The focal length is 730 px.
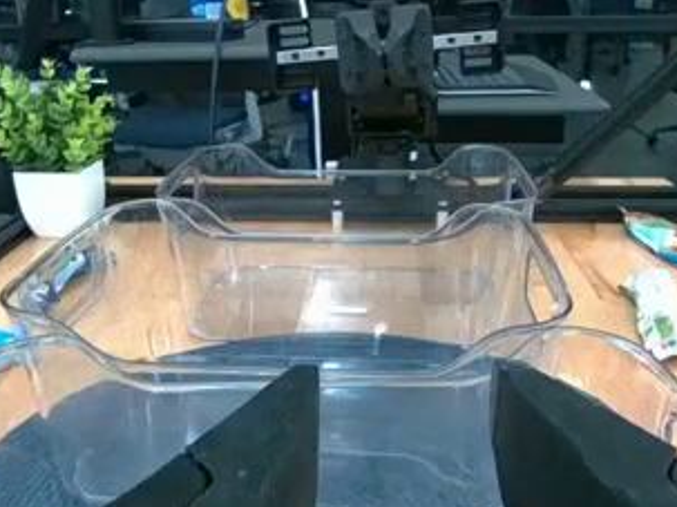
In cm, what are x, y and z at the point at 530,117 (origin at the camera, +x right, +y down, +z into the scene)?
(28.6, -20.3, 108.2)

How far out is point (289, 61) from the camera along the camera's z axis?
1.894ft

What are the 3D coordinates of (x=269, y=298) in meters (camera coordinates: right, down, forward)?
(-0.049, 0.032, 0.512)

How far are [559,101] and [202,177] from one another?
2.364ft

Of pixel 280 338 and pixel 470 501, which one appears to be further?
pixel 280 338

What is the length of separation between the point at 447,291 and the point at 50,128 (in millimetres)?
424

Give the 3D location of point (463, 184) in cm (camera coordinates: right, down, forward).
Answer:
(8.7, -4.8, 50.4)

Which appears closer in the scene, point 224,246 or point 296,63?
point 224,246

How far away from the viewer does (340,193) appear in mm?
523

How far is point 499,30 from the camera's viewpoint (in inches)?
22.33

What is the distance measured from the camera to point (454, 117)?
108.1 centimetres

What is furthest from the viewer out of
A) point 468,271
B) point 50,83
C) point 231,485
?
point 50,83

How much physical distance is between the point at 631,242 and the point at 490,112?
430 mm

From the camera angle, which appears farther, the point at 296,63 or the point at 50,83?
the point at 50,83

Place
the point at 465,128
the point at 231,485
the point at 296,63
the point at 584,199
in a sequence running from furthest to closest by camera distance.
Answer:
the point at 465,128 > the point at 584,199 > the point at 296,63 > the point at 231,485

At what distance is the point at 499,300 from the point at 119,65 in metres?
0.825

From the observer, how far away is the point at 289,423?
3.15 inches

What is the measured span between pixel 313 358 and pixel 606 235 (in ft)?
1.243

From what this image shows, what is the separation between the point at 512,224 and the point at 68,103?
46.0cm

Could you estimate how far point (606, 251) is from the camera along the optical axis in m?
0.680

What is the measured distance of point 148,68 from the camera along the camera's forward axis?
1096mm

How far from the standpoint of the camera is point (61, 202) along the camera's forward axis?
714mm

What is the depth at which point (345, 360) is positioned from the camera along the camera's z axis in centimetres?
48.0
